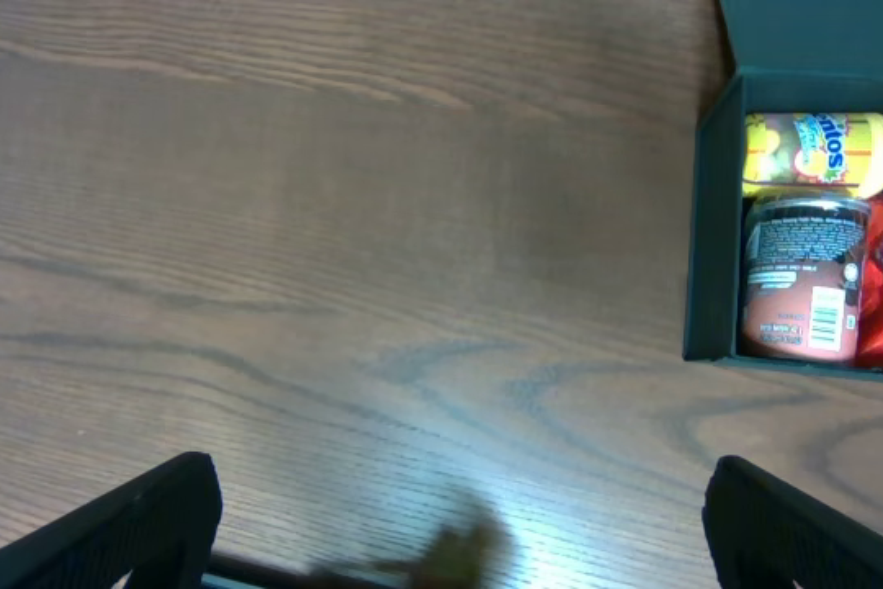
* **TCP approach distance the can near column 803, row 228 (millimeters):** 242
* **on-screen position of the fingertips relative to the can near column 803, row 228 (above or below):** below
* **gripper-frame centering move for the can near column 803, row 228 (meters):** right 0.216, then down 0.035
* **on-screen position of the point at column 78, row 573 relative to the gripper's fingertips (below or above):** below
